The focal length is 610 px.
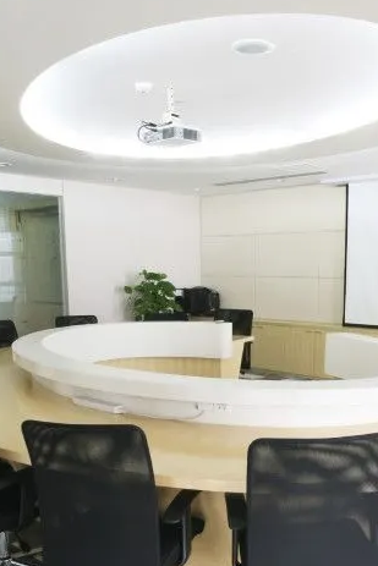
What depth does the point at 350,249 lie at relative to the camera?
9341mm

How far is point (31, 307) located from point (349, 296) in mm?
4783

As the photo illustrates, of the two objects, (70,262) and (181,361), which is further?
(70,262)

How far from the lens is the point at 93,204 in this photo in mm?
9900

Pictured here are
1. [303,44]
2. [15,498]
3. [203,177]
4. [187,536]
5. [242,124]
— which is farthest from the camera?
[203,177]

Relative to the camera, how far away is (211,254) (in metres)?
11.4

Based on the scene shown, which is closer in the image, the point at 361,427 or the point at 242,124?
the point at 361,427

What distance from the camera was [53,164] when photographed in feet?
25.8

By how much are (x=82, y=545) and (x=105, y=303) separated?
7.62m

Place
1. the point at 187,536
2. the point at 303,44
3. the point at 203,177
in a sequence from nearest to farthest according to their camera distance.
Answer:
the point at 187,536 < the point at 303,44 < the point at 203,177

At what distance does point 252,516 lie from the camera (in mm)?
2180

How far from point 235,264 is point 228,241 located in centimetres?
43

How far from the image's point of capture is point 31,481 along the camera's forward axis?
3.19m

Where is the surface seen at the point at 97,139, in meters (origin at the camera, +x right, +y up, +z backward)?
(-1.01, 1.58, -7.65)

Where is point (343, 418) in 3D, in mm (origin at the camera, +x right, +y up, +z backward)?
(845, -743, -3210)

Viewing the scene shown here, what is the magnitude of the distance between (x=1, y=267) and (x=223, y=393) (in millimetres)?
6492

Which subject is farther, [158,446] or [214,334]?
[214,334]

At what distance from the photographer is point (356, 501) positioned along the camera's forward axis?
7.17 feet

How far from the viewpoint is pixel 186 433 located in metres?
3.19

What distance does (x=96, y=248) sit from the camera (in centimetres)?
989

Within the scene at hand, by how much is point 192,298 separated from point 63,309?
2160mm

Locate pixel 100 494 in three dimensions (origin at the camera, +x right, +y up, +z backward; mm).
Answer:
(-351, -843, -2381)

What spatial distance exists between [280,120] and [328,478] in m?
4.97
